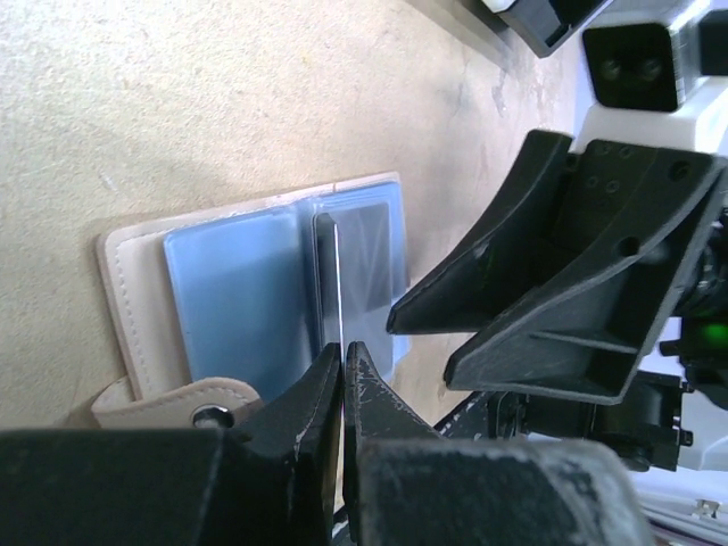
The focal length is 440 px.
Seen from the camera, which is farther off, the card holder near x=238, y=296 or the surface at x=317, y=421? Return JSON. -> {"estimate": "card holder near x=238, y=296"}
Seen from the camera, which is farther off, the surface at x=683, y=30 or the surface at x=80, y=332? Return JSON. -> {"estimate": "surface at x=683, y=30"}
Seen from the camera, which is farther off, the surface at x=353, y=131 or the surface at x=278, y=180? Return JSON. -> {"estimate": "surface at x=353, y=131"}
